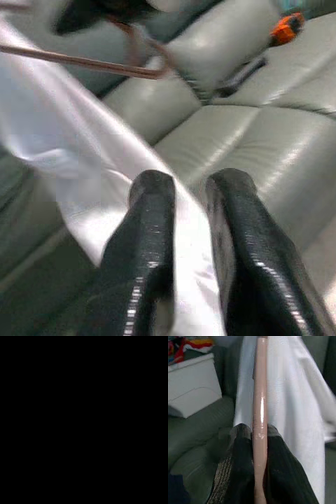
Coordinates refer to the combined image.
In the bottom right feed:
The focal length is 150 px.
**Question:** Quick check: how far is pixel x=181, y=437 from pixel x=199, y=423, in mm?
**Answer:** 122 millimetres

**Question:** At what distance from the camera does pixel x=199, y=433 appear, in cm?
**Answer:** 82.5 centimetres

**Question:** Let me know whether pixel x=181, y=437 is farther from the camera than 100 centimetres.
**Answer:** no

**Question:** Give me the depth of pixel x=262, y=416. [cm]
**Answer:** 7.1 centimetres

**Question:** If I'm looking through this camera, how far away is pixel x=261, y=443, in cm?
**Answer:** 6.4 centimetres

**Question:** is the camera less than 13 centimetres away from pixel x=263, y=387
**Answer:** yes

